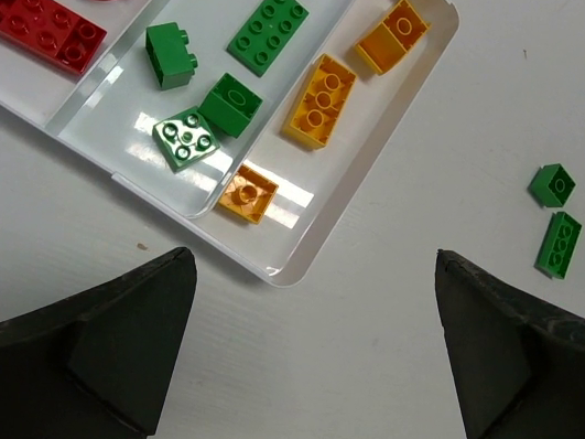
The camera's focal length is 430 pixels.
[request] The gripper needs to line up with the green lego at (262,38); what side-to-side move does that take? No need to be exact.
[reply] left 4 cm
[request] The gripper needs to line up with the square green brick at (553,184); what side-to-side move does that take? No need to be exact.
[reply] right 23 cm
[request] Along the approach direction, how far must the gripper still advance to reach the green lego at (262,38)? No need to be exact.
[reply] 22 cm
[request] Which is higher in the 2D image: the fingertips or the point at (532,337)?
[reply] the fingertips
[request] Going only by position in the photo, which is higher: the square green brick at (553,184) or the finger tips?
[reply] the square green brick at (553,184)
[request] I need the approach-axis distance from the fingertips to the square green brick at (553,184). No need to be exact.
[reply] 21 cm
